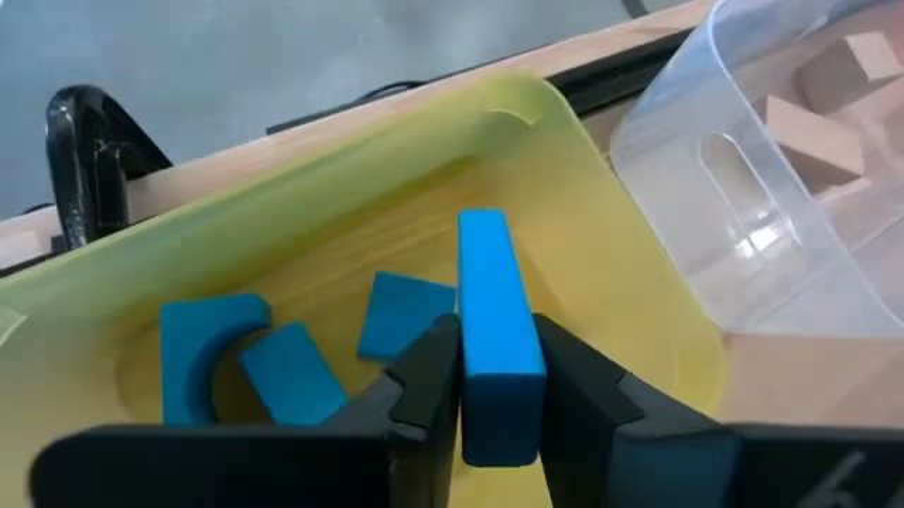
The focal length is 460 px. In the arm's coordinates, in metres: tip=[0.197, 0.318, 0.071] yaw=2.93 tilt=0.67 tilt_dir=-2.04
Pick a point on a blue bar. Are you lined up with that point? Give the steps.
Blue bar: at (495, 332)
Spot straight below the gripper: (497, 337)
Offset right in the image ≈ -0.007 m
Offset up in the image ≈ -0.001 m
Image right, in the arm's axes = (cos(yaw), sin(yaw)) = (cos(2.93), sin(2.93)) = (-0.978, 0.210)
Image up, in the arm's axes = (-sin(yaw), cos(yaw)) = (-0.210, -0.978)
Move = offset right * image right + offset up * image up = -0.007 * (-0.978, 0.210) + (-0.001) * (-0.210, -0.978) = (0.007, 0.000) m
New position = tip + move = (0.197, 0.318) + (0.007, 0.000) = (0.204, 0.318) m
Distance to move = sqrt(0.007^2 + 0.000^2) = 0.007 m
Lined up (within 0.02 m)? 0.007 < 0.02, so yes
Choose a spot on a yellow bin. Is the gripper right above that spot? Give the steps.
Yellow bin: at (622, 268)
Spot straight below the gripper: (497, 337)
Offset right in the image ≈ 0.057 m
Offset up in the image ≈ 0.031 m
Image right, in the arm's axes = (cos(yaw), sin(yaw)) = (cos(2.93), sin(2.93)) = (-0.978, 0.210)
Image up, in the arm's axes = (-sin(yaw), cos(yaw)) = (-0.210, -0.978)
Move = offset right * image right + offset up * image up = 0.057 * (-0.978, 0.210) + 0.031 * (-0.210, -0.978) = (-0.062, -0.018) m
New position = tip + move = (0.197, 0.318) + (-0.062, -0.018) = (0.135, 0.300) m
Distance to move = sqrt((-0.062)^2 + (-0.018)^2) = 0.065 m
Lined up (within 0.02 m)? 0.065 >= 0.02, so no
